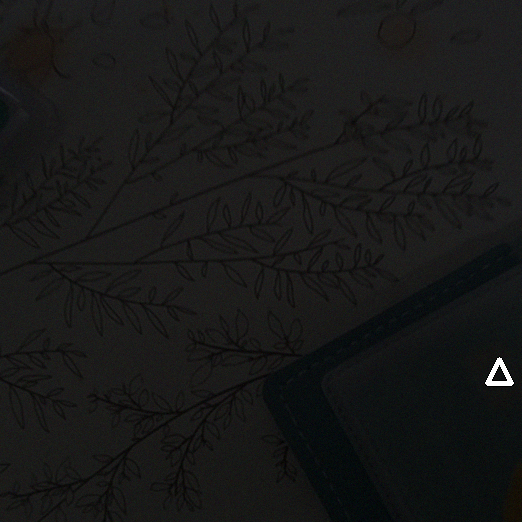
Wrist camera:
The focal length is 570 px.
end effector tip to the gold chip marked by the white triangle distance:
5.8 cm.
